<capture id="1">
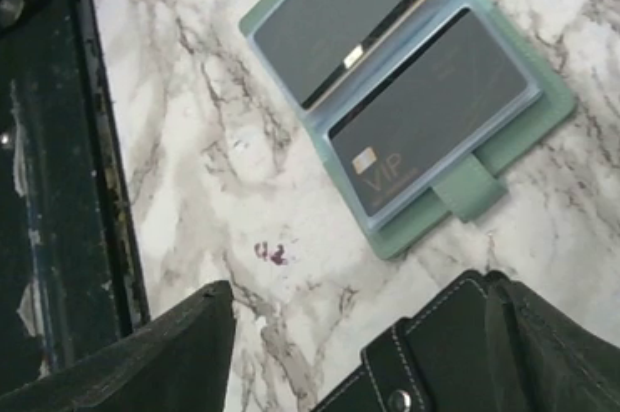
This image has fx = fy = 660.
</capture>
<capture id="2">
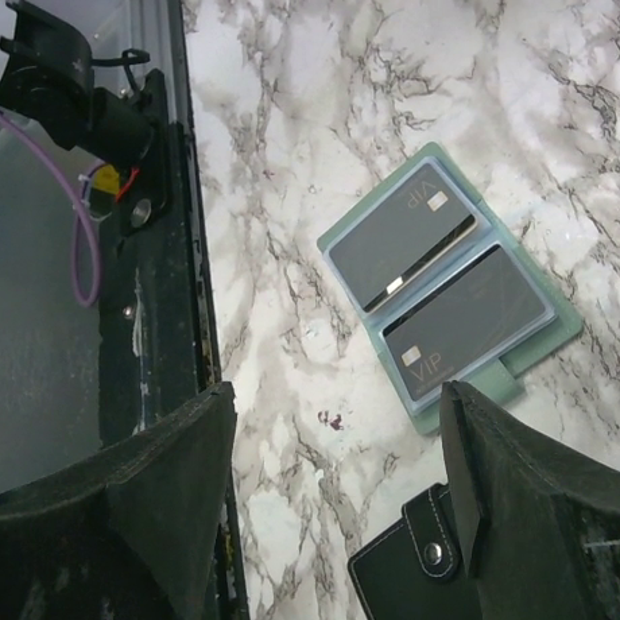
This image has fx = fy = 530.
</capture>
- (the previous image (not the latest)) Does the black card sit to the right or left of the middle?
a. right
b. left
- a
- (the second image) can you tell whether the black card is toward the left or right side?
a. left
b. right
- b
